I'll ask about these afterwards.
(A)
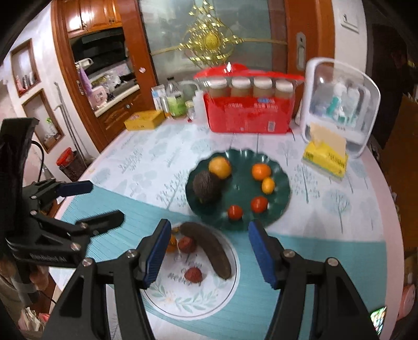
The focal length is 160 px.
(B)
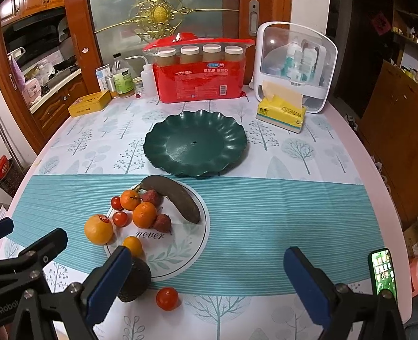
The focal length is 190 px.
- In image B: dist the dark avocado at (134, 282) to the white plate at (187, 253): 10.2 centimetres.
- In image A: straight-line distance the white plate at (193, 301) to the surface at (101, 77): 211.7 centimetres.
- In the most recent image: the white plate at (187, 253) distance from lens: 27.8 centimetres.
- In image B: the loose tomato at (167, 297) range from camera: 20.8 centimetres.
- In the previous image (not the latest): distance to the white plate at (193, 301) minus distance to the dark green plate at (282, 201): -8.8 centimetres.
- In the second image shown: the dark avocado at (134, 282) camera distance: 20.1 centimetres.
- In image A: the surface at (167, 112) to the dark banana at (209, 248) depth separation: 41.6 centimetres.
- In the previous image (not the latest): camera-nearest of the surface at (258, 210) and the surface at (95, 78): The surface at (258, 210).
